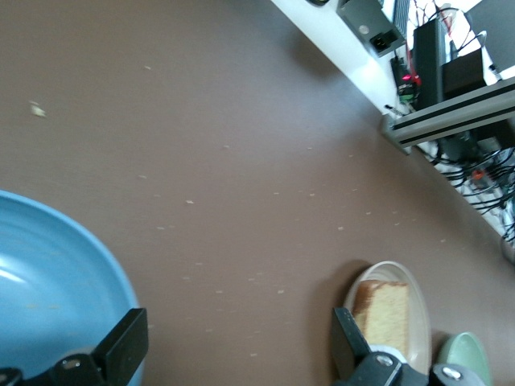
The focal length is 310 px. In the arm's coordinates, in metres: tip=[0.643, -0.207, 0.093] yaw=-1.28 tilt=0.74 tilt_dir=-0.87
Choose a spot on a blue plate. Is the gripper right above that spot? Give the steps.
Blue plate: at (67, 291)
Spot straight below the gripper: (163, 296)
Gap right in the picture ≈ -0.067 m
Gap up in the picture ≈ 0.010 m
Picture right, in the arm's axes = (cos(yaw), sin(yaw)) = (cos(-1.28), sin(-1.28)) = (0.287, -0.958)
Picture up, in the arm's axes = (-sin(yaw), cos(yaw)) = (0.958, 0.287)
Move = gap right * picture right + gap up * picture up = -0.067 * (0.287, -0.958) + 0.010 * (0.958, 0.287) = (-0.010, 0.067) m
Target = tip + move = (0.643, -0.207) + (-0.010, 0.067) = (0.633, -0.140) m
Length of the move = sqrt((-0.010)^2 + 0.067^2) = 0.068 m
Lined up (within 0.02 m)? 0.068 >= 0.02, so no
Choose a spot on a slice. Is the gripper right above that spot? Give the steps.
Slice: at (380, 310)
Spot straight below the gripper: (163, 296)
Gap right in the picture ≈ 0.241 m
Gap up in the picture ≈ -0.035 m
Picture right, in the arm's axes = (cos(yaw), sin(yaw)) = (cos(-1.28), sin(-1.28)) = (0.287, -0.958)
Picture up, in the arm's axes = (-sin(yaw), cos(yaw)) = (0.958, 0.287)
Move = gap right * picture right + gap up * picture up = 0.241 * (0.287, -0.958) + (-0.035) * (0.958, 0.287) = (0.036, -0.241) m
Target = tip + move = (0.643, -0.207) + (0.036, -0.241) = (0.679, -0.448) m
Length of the move = sqrt(0.036^2 + (-0.241)^2) = 0.244 m
Lined up (within 0.02 m)? 0.244 >= 0.02, so no
